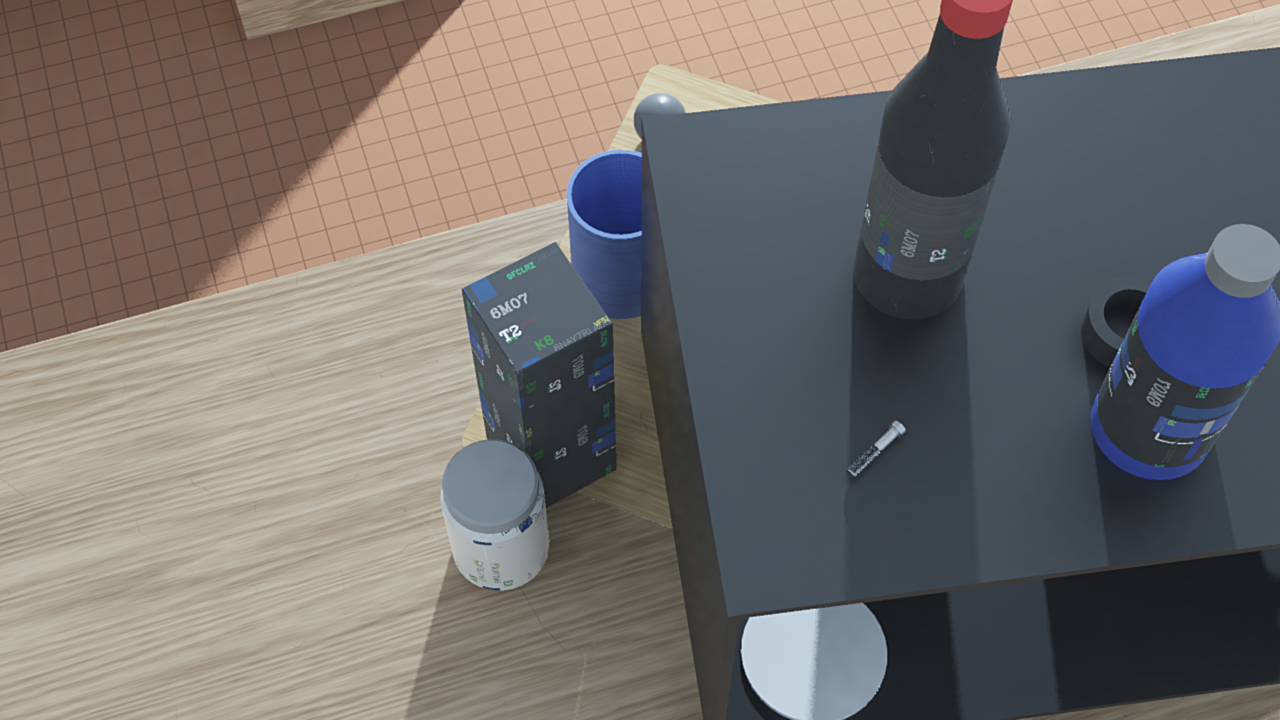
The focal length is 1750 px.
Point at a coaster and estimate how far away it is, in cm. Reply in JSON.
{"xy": [815, 661], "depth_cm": 109.2}
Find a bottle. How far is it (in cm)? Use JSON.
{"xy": [935, 166], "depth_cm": 81.8}
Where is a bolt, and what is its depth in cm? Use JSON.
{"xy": [877, 448], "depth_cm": 89.2}
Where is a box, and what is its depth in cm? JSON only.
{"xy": [545, 368], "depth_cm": 99.7}
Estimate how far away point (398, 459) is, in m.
1.171
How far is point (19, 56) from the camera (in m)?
2.229
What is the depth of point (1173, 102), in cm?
100.9
